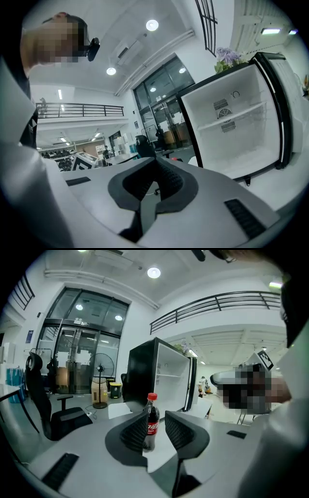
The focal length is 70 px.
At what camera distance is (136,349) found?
0.481 meters

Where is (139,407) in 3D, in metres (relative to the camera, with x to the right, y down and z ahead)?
(-0.091, 0.187, 0.398)

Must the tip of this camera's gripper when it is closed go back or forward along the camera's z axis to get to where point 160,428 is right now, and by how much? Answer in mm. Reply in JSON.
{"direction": "forward", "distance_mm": 251}

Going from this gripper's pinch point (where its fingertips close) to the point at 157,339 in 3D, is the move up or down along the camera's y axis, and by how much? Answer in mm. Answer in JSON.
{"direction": "up", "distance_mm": 225}

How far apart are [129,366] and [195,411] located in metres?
0.717

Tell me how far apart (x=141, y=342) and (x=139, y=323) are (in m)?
0.969

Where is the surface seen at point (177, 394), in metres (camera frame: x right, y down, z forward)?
(0.203, 0.178, 0.648)

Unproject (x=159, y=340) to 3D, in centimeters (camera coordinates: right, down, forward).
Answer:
(1.8, -17.2, 34.3)

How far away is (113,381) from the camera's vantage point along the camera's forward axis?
2.867m

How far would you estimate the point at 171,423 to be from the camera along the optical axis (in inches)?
3.67

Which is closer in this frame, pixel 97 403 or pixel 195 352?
pixel 97 403

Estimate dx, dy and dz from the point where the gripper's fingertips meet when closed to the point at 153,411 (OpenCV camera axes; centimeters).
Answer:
(-1.3, 5.8, 9.5)

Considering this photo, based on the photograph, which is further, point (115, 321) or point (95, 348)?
point (115, 321)

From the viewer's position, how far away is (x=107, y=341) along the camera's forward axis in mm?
2533

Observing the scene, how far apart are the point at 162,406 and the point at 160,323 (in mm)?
3467

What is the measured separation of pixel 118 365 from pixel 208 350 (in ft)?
14.058

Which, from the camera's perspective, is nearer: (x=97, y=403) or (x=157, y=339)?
(x=157, y=339)

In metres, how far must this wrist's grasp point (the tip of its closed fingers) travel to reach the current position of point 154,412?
0.113

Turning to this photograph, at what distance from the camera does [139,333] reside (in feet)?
10.163

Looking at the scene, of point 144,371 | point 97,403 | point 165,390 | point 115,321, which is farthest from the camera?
point 115,321

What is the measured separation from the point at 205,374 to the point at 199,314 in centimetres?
395.3

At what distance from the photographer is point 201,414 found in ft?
1.755

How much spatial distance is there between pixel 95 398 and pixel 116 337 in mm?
2518

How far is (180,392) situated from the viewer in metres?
0.625

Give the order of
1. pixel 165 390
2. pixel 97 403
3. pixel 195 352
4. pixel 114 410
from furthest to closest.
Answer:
pixel 195 352 > pixel 97 403 > pixel 165 390 > pixel 114 410

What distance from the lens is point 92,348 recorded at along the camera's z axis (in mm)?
2157

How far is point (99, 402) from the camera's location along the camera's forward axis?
1774 mm
